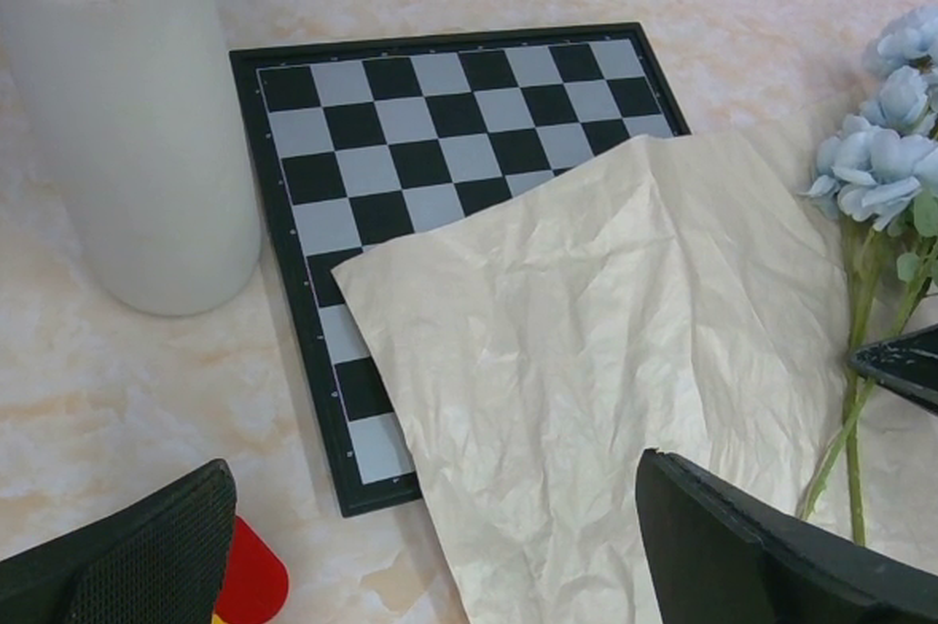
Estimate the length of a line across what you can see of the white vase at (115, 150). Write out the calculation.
Actual size ≈ 8.4 cm
Edges: (49, 169), (238, 115)
Apparent size = √((238 − 49)² + (169 − 115)²) = 197 px
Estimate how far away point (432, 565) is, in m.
0.390
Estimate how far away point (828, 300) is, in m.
0.502
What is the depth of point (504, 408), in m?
0.398
